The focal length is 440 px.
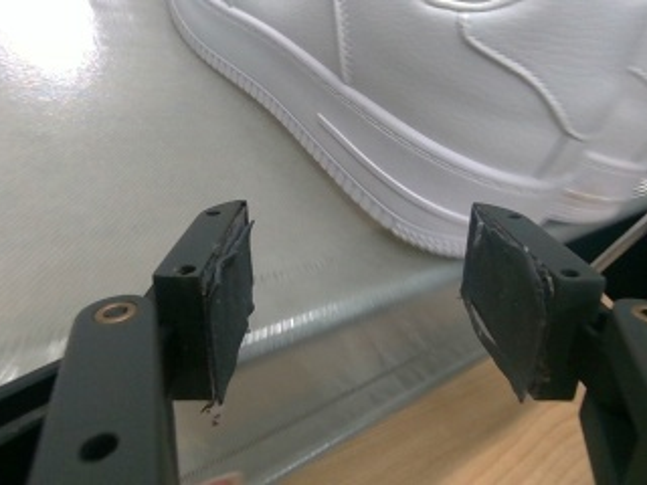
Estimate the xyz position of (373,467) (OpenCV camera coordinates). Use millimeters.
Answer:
(34, 156, 302)

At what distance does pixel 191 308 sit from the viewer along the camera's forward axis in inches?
3.02

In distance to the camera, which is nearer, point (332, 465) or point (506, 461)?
point (332, 465)

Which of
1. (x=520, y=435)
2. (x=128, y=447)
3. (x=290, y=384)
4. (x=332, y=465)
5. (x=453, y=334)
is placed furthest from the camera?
(x=453, y=334)

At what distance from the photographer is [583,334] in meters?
0.076

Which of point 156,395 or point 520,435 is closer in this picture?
point 156,395

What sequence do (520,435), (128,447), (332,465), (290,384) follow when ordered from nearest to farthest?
(128,447) → (332,465) → (290,384) → (520,435)

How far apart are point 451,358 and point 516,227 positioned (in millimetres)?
316

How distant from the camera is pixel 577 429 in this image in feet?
1.244

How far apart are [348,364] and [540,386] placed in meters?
0.279

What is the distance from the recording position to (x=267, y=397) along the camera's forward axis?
312 millimetres

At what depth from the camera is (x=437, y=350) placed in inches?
15.21

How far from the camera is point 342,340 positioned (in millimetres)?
365

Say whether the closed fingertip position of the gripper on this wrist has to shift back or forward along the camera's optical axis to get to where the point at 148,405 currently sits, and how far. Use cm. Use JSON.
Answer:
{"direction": "back", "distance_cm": 5.2}

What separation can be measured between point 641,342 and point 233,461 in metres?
0.265

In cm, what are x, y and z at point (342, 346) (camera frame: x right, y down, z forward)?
(1.6, 8.6, 36.1)

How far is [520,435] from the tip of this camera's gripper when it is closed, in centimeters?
33.7

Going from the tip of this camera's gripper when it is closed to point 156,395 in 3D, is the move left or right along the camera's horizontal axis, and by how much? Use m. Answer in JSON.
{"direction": "left", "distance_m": 0.029}

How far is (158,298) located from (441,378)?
0.334 metres

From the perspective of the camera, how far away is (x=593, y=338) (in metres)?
0.074

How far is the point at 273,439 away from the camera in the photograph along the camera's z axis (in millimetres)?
292

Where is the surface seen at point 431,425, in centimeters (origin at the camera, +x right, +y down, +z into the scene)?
(8.4, 14.2, 33.9)

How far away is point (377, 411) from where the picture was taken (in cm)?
32.7

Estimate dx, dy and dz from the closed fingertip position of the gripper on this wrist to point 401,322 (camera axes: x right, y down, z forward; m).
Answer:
(0.064, 0.077, 0.292)

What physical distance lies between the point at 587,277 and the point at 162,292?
0.241 ft

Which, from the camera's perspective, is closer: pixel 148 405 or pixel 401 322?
pixel 148 405

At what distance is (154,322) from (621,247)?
413 millimetres
